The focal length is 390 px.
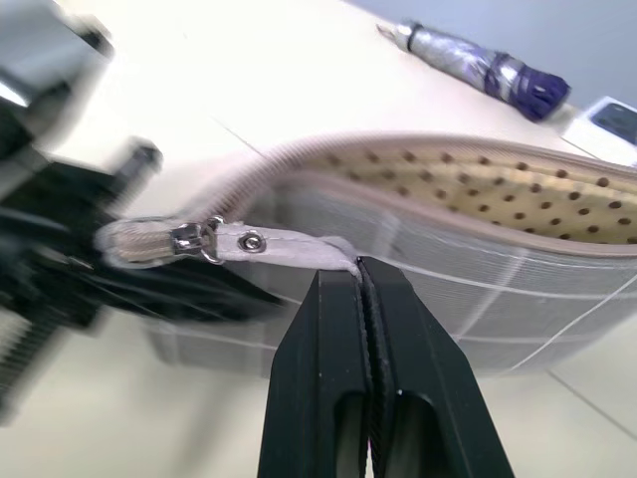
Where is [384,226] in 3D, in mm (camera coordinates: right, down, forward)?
(23, -4, 128)

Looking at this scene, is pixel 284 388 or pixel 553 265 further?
pixel 553 265

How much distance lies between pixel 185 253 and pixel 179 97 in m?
0.360

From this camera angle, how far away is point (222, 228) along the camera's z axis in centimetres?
9.6

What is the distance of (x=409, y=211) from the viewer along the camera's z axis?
0.120 meters

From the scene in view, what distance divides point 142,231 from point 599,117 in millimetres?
520

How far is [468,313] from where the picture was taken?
15.8 cm

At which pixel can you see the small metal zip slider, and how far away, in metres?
(191, 238), 0.097 metres

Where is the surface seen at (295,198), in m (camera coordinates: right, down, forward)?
(-0.006, -0.012, 0.123)

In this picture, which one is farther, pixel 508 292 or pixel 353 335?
pixel 508 292

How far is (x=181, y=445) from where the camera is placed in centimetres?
19.4

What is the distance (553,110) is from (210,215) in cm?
50.1

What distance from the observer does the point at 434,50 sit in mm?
518

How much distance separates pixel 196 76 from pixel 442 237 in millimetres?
397

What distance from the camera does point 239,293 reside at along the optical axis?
0.119 meters

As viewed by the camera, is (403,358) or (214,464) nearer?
(403,358)

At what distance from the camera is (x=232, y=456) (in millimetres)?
194

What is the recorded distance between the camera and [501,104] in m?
0.490
